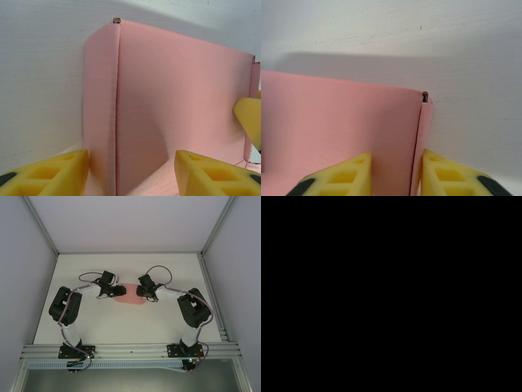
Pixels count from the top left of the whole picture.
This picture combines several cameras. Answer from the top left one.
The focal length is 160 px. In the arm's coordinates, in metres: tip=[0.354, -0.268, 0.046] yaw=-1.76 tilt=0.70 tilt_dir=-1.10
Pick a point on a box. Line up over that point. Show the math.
Box: pixel (179, 94)
Spot straight below the gripper: (132, 157)
Offset right in the picture ≈ 0.033 m
Offset up in the picture ≈ 0.036 m
Picture right, in the arm's axes = (cos(yaw), sin(yaw)) = (cos(-1.76), sin(-1.76)) = (-0.188, -0.982)
Picture up, in the arm's axes = (-sin(yaw), cos(yaw)) = (0.982, -0.188)
Move = offset right × picture right + offset up × picture up = 0.033 × (-0.188, -0.982) + 0.036 × (0.982, -0.188) = (0.029, -0.039) m
Goal = tip + move = (0.354, -0.268) + (0.029, -0.039) = (0.383, -0.307) m
Distance to move = √(0.029² + (-0.039)²) = 0.049 m
Lined up before moving (within 0.02 m)? 0.049 ≥ 0.02, so no
